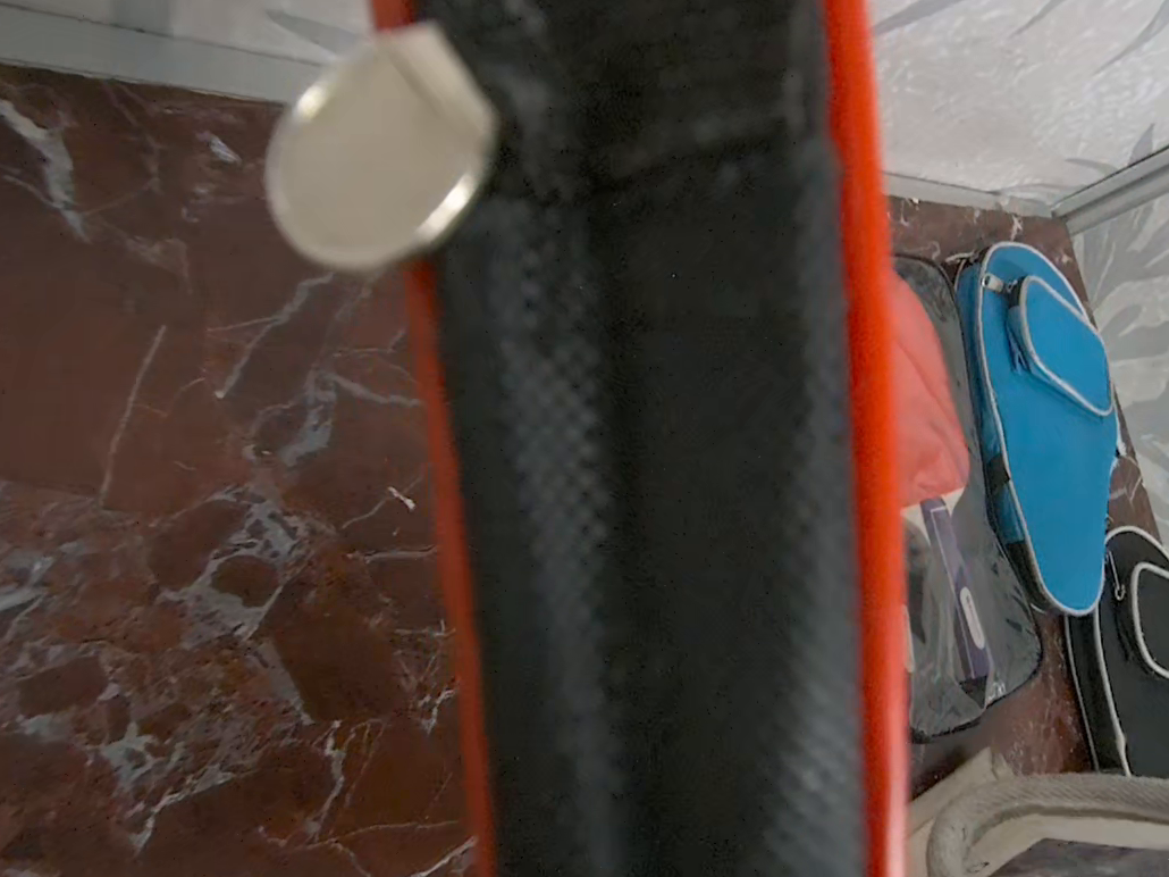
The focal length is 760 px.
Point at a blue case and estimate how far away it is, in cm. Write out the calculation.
Location: (1044, 404)
Edge pixels: (1022, 245), (1074, 615)
Apparent size = √((1074 − 1022)² + (615 − 245)²) = 374 px
True size ≈ 27.8 cm
Depth = focal length × true size ÷ apparent size = 760 × 27.8 ÷ 374 = 56.5 cm
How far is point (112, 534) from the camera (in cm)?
24.3
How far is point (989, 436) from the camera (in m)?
0.554
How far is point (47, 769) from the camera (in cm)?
22.0
